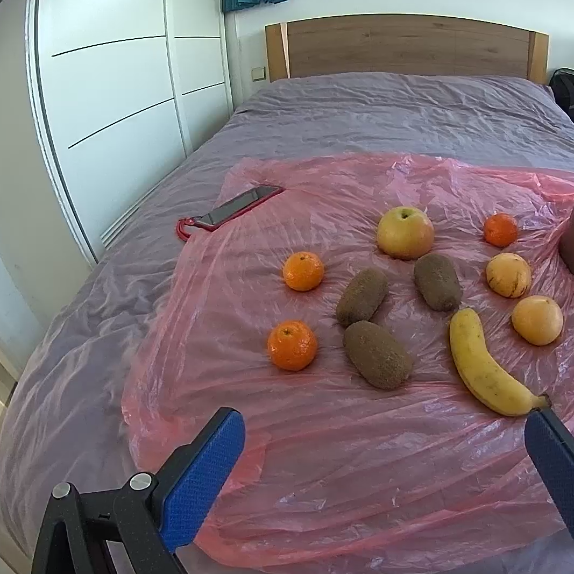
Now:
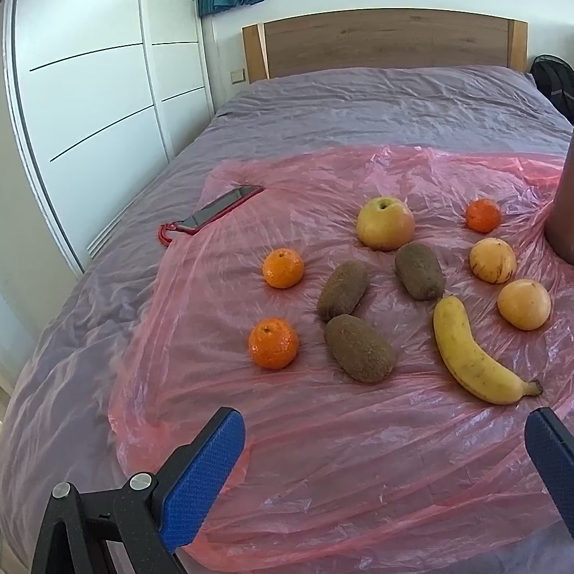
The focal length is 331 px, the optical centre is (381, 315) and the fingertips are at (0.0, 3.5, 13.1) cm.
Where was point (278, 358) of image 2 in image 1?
[297, 360]
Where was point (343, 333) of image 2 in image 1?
[363, 339]
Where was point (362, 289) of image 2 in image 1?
[381, 297]
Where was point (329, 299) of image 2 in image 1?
[349, 305]
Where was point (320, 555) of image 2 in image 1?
[333, 554]
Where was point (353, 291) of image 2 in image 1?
[372, 298]
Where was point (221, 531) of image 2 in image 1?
[234, 527]
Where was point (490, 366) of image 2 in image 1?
[503, 378]
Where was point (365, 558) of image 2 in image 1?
[376, 558]
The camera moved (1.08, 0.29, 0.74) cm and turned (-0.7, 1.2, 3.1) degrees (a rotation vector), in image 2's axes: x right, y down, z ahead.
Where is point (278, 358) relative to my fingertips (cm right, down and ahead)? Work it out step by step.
Same point in image 1: (297, 360)
Lens distortion: too large to triangulate
Depth by eye ≈ 26.9 cm
Right of the camera ≈ -8.7 cm
Down from the camera ≈ 3.7 cm
From the fingertips = (right, down, depth) - fingertips = (-8.7, 3.7, 26.9) - (0.0, 3.5, 13.1) = (-8.7, 0.2, 13.8) cm
If I closed now, would that point be between the fingertips? no
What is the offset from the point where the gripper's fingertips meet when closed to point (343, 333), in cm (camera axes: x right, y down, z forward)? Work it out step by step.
Same point in image 1: (363, 339)
Lens distortion: small
Without the rotation = (363, 339) rotated by (0.7, -1.2, -3.1) degrees = (357, 336)
Disparity in x = 357 - 343 = 14 px
Pixels from centre = 357 - 381 = -24 px
Depth = (focal length · move right - pixels from centre · move ahead) / disparity = (331 · 1.08 - (-24) · 0.74) / 14 = (357.48 - (-17.76)) / 14 = 375.24 / 14 = 26.8 cm
Right of the camera = (x - centre x) · depth / focal length = (343 - 381) · 26.8 / 331 = -3.1 cm
Down from the camera = (y - centre y) · depth / focal length = (333 - 315) · 26.8 / 331 = 1.5 cm
From the fingertips = (right, down, depth) - fingertips = (-3.1, 1.5, 26.8) - (0.0, 3.5, 13.1) = (-3.1, -2.0, 13.7) cm
If I closed now, would that point be between the fingertips? no
